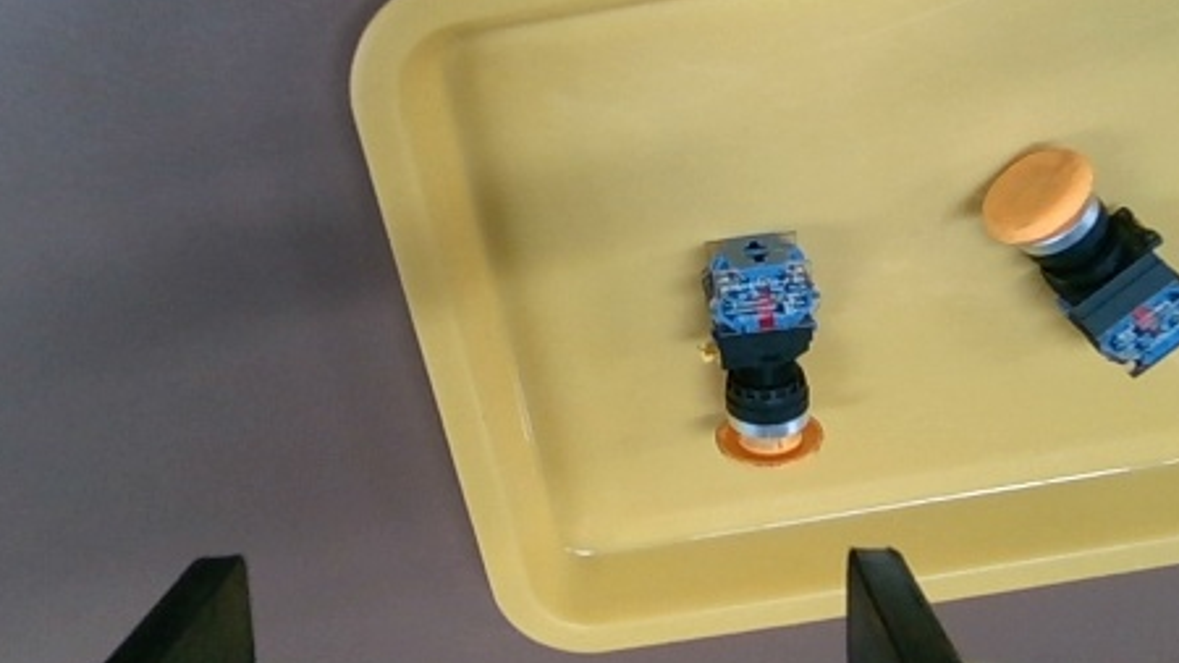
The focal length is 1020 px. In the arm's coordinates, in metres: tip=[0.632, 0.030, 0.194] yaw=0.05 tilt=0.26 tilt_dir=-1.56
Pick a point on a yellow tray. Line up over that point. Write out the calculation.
Yellow tray: at (428, 247)
Where the gripper would land: (583, 165)
Offset right in the picture ≈ -0.050 m
Offset up in the picture ≈ -0.020 m
Picture right, in the arm's axes = (cos(yaw), sin(yaw)) = (cos(0.05), sin(0.05)) = (0.999, 0.050)
Picture up, in the arm's axes = (-sin(yaw), cos(yaw)) = (-0.050, 0.999)
Move = offset right × picture right + offset up × picture up = -0.050 × (0.999, 0.050) + (-0.020) × (-0.050, 0.999) = (-0.049, -0.022) m
Goal = tip + move = (0.632, 0.030) + (-0.049, -0.022) = (0.583, 0.008) m
Distance to move = √((-0.049)² + (-0.022)²) = 0.054 m
Lined up already (within 0.02 m)? 0.054 ≥ 0.02, so no
